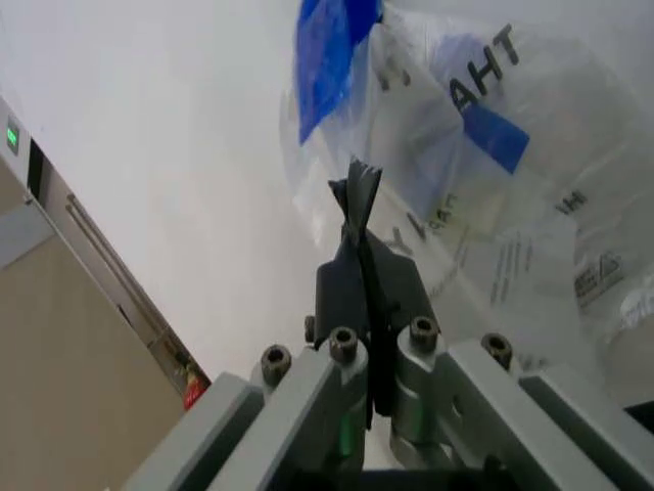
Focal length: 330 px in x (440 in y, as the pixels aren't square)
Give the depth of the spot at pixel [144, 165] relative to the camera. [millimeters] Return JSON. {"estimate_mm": 683}
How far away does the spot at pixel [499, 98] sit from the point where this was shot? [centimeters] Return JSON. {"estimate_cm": 34.7}
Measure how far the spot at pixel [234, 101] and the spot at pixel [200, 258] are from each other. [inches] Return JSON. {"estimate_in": 11.6}
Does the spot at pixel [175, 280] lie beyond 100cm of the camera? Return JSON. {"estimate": false}
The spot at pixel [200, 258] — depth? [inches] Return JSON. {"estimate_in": 28.3}
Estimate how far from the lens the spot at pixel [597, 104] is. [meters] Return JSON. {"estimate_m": 0.327}
